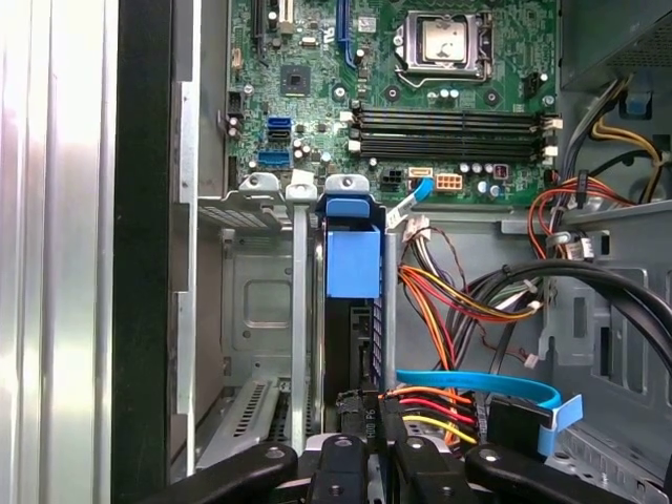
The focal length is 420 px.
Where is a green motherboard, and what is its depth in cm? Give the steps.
Position in the image: (313, 63)
Opposite edges: (229, 95), (555, 103)
Span in pixels = √((555 - 229)² + (103 - 95)²) = 326 px
Physical span ≈ 24.0 cm
Distance from the camera = focal length × physical span / span in pixels = 420 × 24.0 / 326 = 30.9 cm
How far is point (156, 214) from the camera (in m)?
0.143
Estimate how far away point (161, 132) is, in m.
0.143
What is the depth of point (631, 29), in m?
0.249
